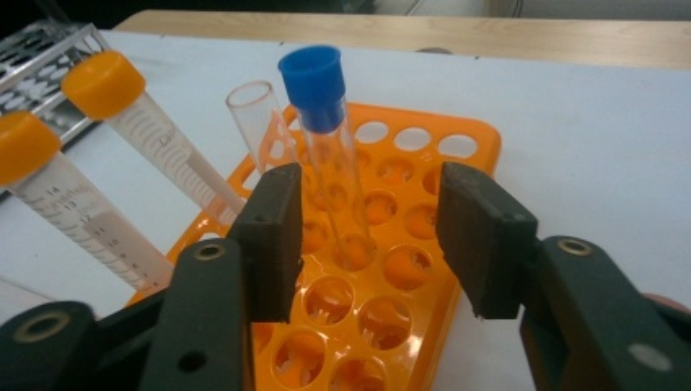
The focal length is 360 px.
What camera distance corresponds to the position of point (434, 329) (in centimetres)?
11.9

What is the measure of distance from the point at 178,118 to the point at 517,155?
0.939 ft

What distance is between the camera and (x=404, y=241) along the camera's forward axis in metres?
0.140

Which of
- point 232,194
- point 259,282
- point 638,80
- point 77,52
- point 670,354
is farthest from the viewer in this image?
point 77,52

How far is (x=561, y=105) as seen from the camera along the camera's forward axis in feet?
0.766

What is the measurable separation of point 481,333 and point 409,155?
0.287 feet

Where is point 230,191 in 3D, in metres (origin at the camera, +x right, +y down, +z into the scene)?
(-0.052, -0.002, 0.160)

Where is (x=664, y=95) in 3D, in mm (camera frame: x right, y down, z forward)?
(198, -62, 219)

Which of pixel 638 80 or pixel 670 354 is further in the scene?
pixel 638 80

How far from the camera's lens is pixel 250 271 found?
75 millimetres

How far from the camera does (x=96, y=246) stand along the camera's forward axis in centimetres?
11.7

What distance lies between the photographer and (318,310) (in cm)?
13.4

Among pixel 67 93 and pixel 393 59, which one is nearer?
pixel 67 93

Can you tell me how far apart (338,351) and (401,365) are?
0.071 ft

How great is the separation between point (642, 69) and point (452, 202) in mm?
241

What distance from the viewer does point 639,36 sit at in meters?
0.290

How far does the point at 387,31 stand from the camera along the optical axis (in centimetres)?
38.5
